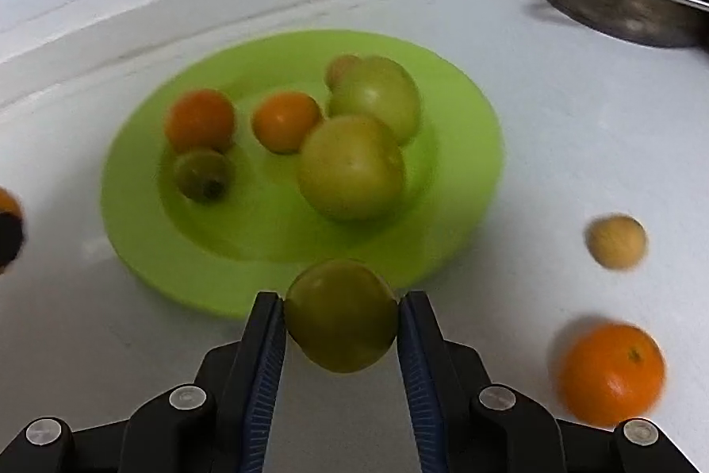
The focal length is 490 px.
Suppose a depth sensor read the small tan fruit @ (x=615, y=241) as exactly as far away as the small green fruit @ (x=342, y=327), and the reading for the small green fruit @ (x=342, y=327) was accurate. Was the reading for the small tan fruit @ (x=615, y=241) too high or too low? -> Too low
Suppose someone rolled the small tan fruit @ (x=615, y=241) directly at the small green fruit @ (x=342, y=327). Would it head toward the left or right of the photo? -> Left
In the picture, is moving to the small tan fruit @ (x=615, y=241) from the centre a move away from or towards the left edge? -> Away from
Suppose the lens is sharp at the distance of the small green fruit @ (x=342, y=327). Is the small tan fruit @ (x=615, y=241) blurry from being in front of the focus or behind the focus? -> Behind the focus
